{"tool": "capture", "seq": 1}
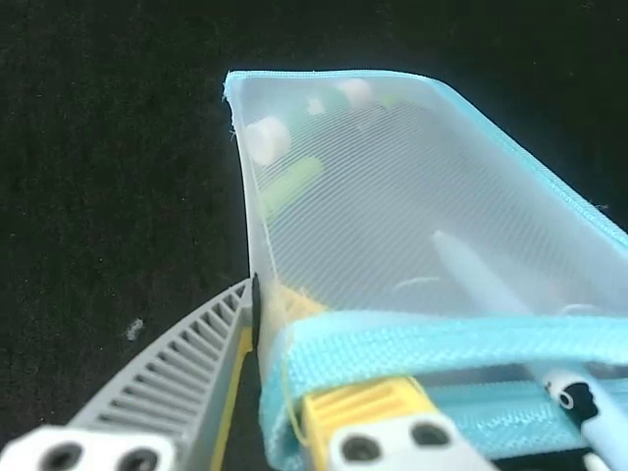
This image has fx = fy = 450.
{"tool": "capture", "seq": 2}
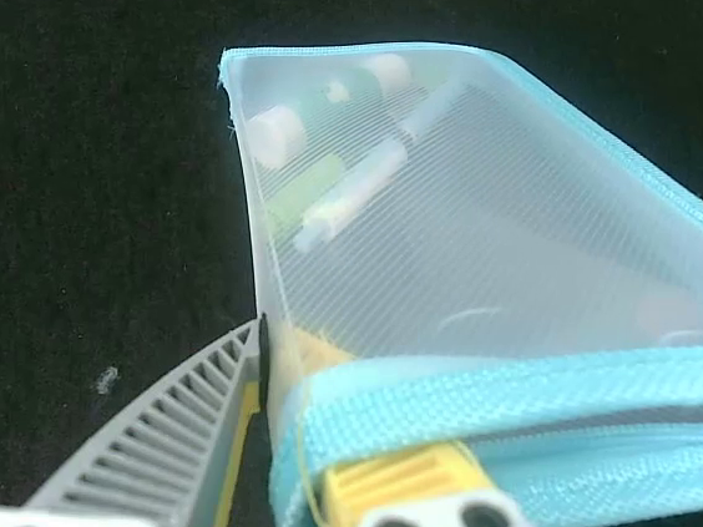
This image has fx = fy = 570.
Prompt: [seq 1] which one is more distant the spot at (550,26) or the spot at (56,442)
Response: The spot at (550,26)

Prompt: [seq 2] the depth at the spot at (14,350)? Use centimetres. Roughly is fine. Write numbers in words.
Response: Twenty-four centimetres

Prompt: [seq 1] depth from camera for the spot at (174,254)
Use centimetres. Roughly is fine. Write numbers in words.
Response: Twenty-six centimetres

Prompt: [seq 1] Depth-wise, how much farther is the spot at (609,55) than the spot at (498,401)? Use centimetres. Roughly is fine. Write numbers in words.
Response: Nineteen centimetres

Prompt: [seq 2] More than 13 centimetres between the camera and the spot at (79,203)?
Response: Yes

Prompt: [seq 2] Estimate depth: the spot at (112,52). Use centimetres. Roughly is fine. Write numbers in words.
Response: Twenty-seven centimetres

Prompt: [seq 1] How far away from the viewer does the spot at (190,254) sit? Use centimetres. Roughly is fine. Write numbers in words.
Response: Twenty-six centimetres

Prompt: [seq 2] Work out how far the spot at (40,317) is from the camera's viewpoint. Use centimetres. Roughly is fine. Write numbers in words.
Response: Twenty-four centimetres

